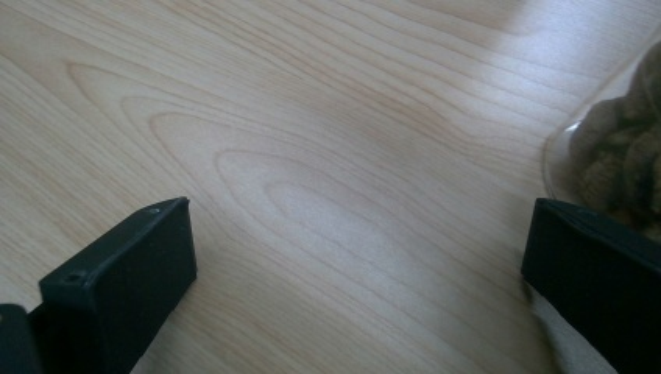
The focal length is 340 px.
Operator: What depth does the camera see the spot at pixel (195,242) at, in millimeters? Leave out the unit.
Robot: 100
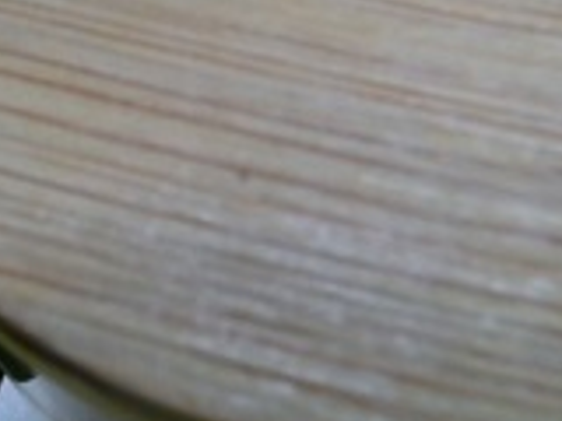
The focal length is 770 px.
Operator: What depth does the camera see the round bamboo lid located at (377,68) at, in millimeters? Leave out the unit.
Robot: 54
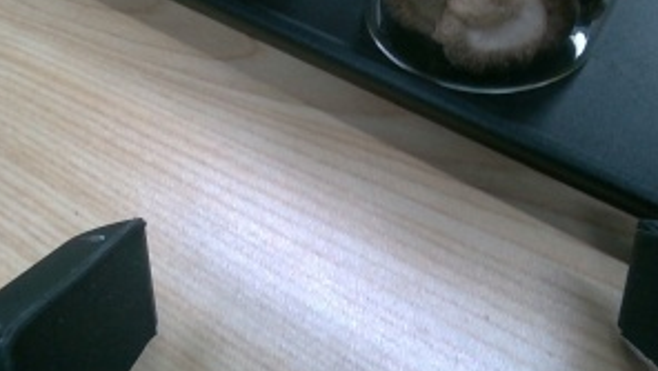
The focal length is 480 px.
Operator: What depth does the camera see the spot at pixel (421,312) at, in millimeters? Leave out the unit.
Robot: 102
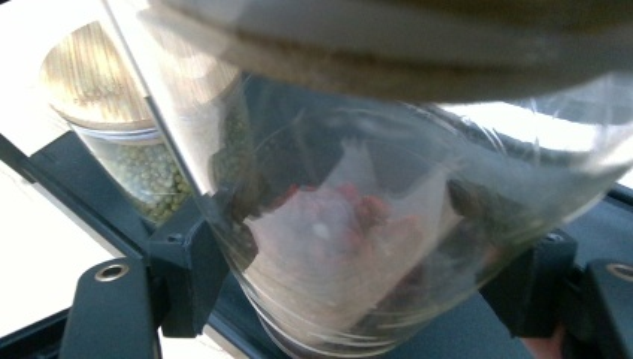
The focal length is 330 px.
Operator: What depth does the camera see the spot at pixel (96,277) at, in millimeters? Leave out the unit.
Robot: 61
